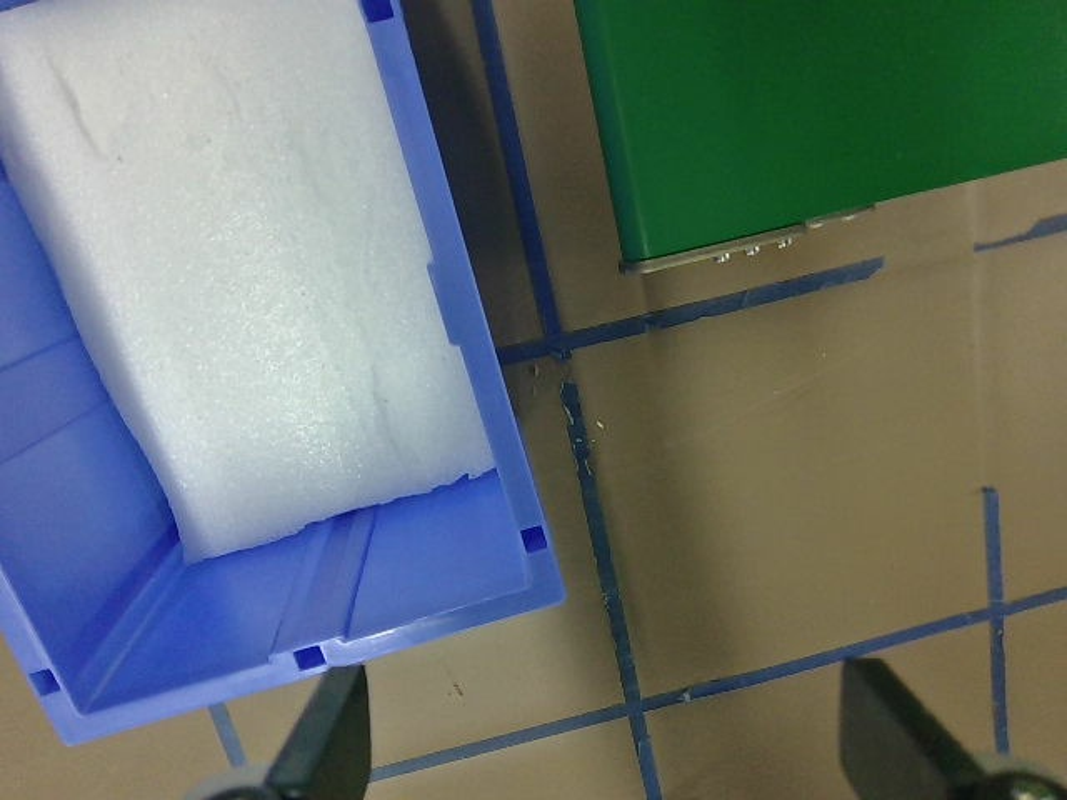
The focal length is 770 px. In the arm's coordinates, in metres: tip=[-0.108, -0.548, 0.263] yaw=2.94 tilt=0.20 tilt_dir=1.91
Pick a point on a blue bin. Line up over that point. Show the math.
Blue bin: pixel (127, 637)
Going straight down, the gripper lands at: (535, 464)
Gap right in the image ≈ -0.171 m
Gap up in the image ≈ -0.086 m
Image right, in the arm's axes = (cos(yaw), sin(yaw)) = (cos(2.94), sin(2.94)) = (-0.980, 0.200)
Image up, in the arm's axes = (-sin(yaw), cos(yaw)) = (-0.200, -0.980)
Move = gap right × image right + gap up × image up = -0.171 × (-0.980, 0.200) + (-0.086) × (-0.200, -0.980) = (0.185, 0.050) m
Target = tip + move = (-0.108, -0.548) + (0.185, 0.050) = (0.077, -0.498) m
Length of the move = √(0.185² + 0.050²) = 0.192 m
Already lined up (within 0.02 m)? 0.192 ≥ 0.02, so no
